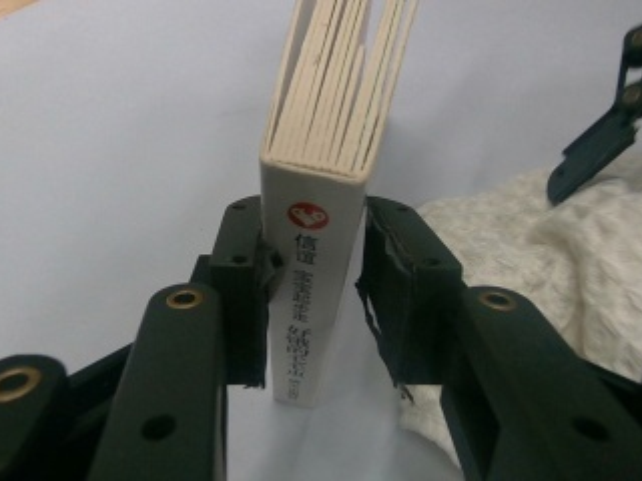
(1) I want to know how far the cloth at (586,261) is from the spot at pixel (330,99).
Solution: Close to 4.7in.
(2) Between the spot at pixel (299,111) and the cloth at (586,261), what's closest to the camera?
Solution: The spot at pixel (299,111) is nearer.
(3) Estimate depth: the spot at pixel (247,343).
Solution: Somewhere near 3.2in.
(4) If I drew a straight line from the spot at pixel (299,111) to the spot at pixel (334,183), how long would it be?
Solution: ~0.6in
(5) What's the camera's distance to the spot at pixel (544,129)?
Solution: Roughly 10.6in from the viewpoint.
